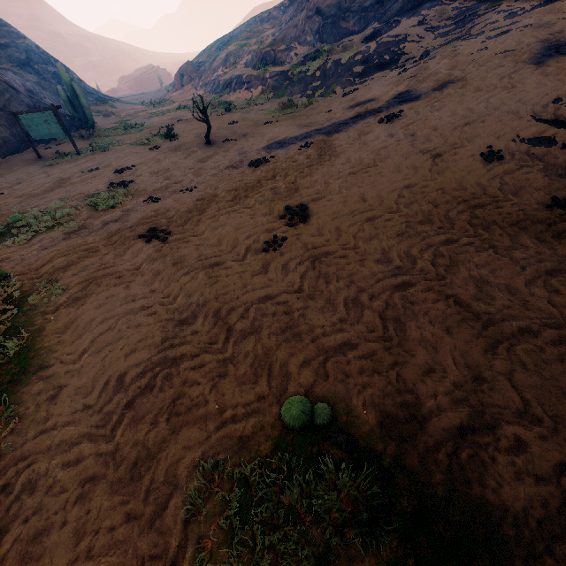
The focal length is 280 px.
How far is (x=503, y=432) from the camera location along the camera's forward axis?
241cm

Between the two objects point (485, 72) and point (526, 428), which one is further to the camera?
point (485, 72)

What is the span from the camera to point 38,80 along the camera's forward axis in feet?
92.6

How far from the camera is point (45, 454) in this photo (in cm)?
283

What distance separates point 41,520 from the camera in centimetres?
237

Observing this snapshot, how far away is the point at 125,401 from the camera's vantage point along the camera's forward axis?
3139 mm

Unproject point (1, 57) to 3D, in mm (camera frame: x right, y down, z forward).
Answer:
(-27744, -22169, 27875)

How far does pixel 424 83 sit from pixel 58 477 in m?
13.3

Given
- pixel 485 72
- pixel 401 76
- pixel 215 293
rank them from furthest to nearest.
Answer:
1. pixel 401 76
2. pixel 485 72
3. pixel 215 293

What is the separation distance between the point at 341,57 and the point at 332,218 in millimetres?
17045

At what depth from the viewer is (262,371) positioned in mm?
3209

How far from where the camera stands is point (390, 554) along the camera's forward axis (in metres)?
1.94

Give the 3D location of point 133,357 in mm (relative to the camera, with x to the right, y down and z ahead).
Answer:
(-1910, 958, 3627)

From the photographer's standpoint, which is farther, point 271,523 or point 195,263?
point 195,263

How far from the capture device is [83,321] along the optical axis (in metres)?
4.31

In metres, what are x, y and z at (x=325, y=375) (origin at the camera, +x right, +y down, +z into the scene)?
(0.46, 1.01, 3.08)

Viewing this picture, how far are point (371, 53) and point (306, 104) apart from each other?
4236 mm

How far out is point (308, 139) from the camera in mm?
9727

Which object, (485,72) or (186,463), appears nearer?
(186,463)

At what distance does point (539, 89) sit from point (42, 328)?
11.7 metres

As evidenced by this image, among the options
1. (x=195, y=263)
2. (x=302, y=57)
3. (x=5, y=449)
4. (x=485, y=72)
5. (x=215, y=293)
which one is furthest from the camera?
(x=302, y=57)

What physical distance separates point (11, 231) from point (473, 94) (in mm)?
12880

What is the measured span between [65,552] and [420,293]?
4.33 meters
